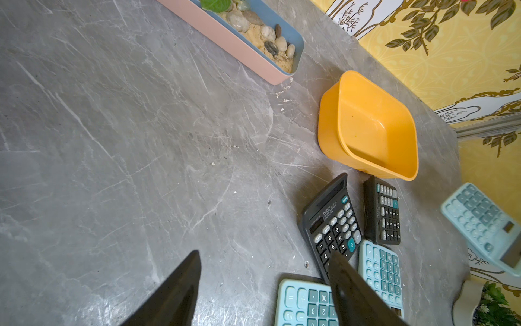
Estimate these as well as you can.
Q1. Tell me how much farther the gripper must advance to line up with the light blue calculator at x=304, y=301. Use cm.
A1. Along the tool axis, the light blue calculator at x=304, y=301 sits beyond the tool tip by 8.9 cm.

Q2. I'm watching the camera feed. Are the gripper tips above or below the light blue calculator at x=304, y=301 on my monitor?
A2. The gripper tips appear above the light blue calculator at x=304, y=301 in the frame.

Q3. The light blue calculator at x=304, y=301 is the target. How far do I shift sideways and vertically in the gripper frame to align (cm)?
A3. The in-plane displacement from the gripper axis to the light blue calculator at x=304, y=301 amounts to 6.4 cm to the right and 21.3 cm down.

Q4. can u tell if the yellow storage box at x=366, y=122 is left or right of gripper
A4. In the photo, the yellow storage box at x=366, y=122 is found to the right of the gripper.

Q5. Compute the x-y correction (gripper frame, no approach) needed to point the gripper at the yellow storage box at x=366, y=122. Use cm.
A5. In the gripper's own frame, pointing the fingers straight at the yellow storage box at x=366, y=122 calls for a shift of 25.1 cm to the right and 3.8 cm down.

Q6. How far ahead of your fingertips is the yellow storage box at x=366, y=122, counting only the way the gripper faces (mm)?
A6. The approach-axis offset between the TCP and the yellow storage box at x=366, y=122 is 363 mm.

